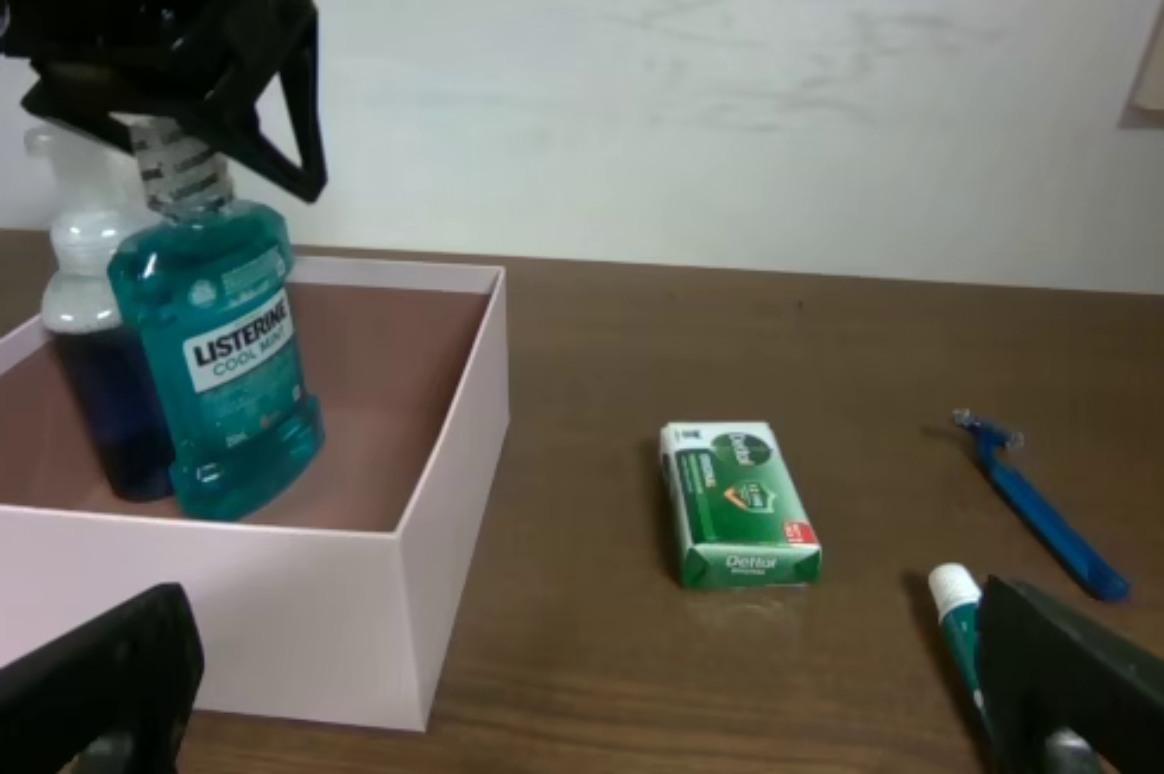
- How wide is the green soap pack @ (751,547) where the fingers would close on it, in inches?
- I'd put it at 2.1 in.
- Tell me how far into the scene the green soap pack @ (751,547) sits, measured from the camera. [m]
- That's 0.311 m.
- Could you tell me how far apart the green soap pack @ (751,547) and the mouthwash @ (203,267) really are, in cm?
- They're about 24.3 cm apart.
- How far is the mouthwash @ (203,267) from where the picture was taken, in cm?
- I'd say 29.6 cm.
